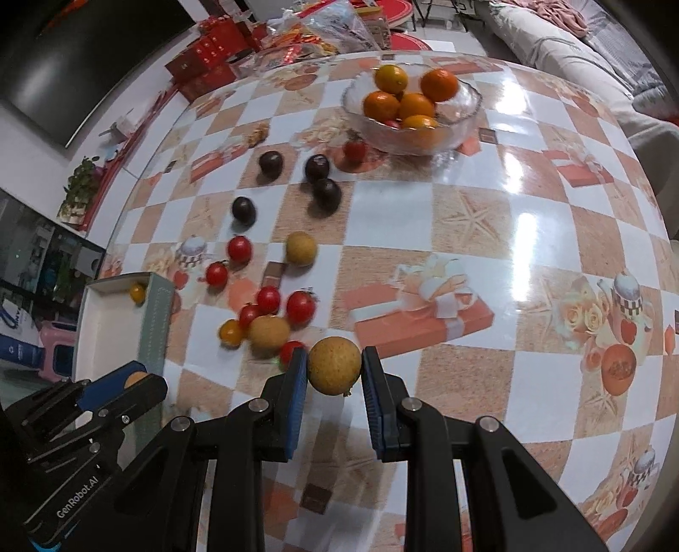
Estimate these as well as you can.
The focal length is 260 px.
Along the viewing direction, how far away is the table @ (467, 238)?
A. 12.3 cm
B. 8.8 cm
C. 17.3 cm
C.
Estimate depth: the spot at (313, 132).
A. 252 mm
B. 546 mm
A.
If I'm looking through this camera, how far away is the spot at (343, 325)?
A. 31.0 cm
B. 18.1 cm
B.
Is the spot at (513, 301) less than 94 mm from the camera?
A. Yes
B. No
B.
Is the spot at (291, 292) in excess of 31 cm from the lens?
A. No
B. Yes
A.
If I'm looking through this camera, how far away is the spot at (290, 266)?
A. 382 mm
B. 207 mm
B.
